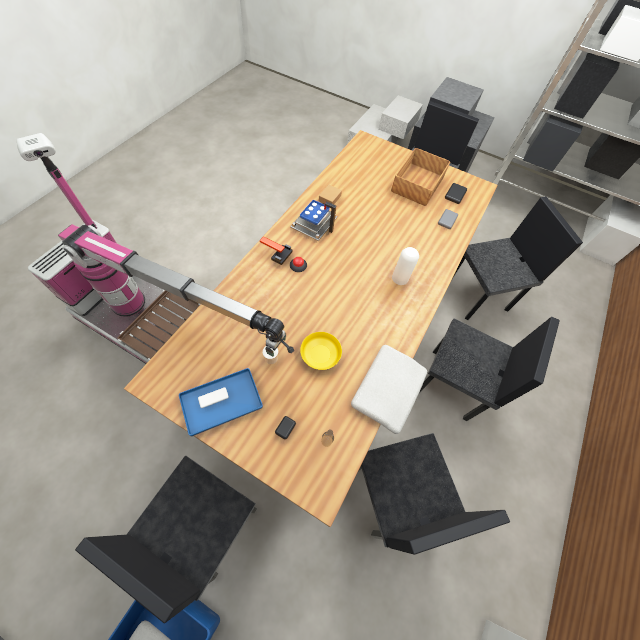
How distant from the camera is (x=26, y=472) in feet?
7.302

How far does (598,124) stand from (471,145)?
915 millimetres

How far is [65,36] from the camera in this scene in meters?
2.943

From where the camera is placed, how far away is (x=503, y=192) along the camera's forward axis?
12.530 feet

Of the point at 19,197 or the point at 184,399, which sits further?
the point at 19,197

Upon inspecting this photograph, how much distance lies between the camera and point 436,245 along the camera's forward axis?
2.359 meters

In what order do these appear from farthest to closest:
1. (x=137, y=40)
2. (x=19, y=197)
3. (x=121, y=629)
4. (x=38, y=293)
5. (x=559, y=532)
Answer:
(x=137, y=40) > (x=19, y=197) > (x=38, y=293) > (x=559, y=532) > (x=121, y=629)

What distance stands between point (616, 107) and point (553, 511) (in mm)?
3179

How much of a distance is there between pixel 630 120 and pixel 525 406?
2.368 m

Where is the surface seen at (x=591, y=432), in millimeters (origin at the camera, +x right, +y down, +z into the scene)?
(1904, 789, 2496)

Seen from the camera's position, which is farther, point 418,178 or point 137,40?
point 137,40

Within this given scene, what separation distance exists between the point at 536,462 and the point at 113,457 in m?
2.827

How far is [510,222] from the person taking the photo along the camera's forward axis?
359.8cm

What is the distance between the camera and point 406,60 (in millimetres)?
3875

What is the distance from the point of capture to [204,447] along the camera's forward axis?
2363mm

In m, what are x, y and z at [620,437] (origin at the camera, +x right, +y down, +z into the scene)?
(1.869, 0.731, 2.214)

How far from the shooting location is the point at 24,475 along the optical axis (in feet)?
7.273

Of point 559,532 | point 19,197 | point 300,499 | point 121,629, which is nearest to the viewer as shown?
point 300,499

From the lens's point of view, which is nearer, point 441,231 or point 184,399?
point 184,399

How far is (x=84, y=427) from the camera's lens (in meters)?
2.378

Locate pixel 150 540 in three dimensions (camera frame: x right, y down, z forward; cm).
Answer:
(-81.7, 106.3, 171.6)

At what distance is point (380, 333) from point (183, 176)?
111.72 inches

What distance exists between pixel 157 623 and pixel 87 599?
16.26 inches
